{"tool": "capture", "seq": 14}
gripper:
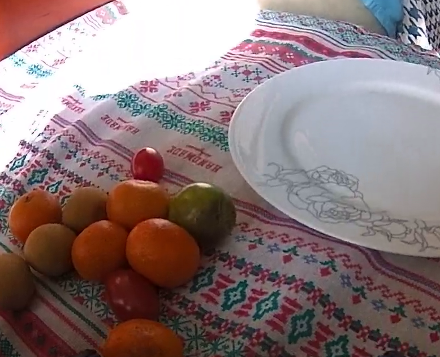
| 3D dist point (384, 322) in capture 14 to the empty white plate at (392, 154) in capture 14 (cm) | 11 |
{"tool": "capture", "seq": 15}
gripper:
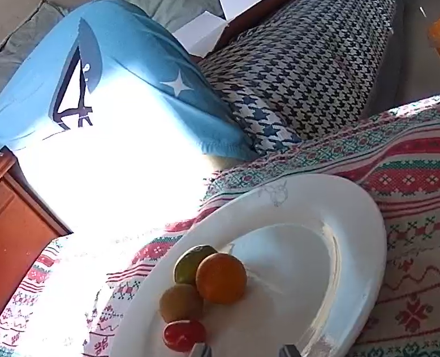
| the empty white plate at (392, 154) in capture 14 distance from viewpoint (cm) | 24 |
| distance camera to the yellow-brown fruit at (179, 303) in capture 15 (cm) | 25 |
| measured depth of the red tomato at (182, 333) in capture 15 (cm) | 23 |
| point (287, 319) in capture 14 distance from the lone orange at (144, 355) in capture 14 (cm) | 6 |
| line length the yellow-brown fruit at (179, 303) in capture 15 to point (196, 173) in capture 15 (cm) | 20 |
